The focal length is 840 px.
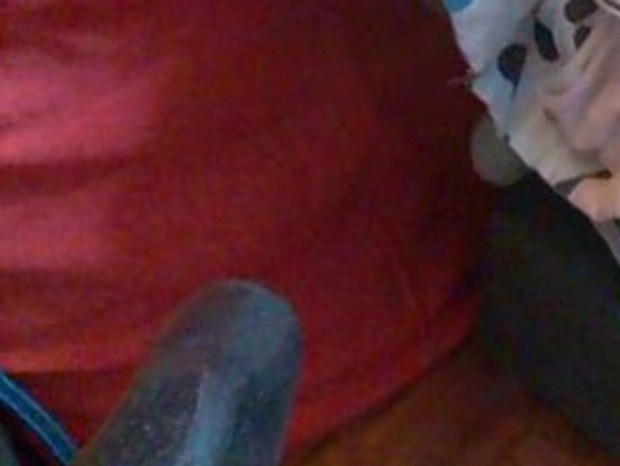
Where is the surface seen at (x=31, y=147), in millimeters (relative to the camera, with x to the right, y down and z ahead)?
(-110, -33, 350)

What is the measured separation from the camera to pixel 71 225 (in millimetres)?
389

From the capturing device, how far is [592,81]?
32.1 centimetres

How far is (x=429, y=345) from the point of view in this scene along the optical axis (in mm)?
635

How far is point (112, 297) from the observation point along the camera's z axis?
426mm

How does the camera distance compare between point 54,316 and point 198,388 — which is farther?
point 54,316

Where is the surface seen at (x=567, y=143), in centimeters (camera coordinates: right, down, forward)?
(11.6, -4.1, 36.5)

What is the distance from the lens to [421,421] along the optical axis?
65.6cm

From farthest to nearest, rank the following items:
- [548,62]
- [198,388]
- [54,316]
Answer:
[54,316]
[548,62]
[198,388]

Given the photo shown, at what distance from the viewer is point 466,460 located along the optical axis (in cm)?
63.3

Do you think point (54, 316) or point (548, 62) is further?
point (54, 316)

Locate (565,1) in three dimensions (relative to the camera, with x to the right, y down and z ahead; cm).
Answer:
(10.2, -9.3, 32.7)

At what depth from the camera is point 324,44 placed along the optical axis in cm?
41.8

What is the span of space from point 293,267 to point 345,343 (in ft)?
0.363

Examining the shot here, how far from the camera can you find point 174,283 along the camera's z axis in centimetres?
44.3

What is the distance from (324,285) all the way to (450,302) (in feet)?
0.444

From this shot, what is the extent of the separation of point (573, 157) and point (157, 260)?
0.211 meters

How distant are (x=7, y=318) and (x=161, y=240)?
80 mm

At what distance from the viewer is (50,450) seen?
0.428 metres

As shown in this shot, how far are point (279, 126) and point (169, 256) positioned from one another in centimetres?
8.6

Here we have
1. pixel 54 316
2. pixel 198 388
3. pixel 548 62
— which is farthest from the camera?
pixel 54 316

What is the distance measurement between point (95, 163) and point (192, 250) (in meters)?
0.081
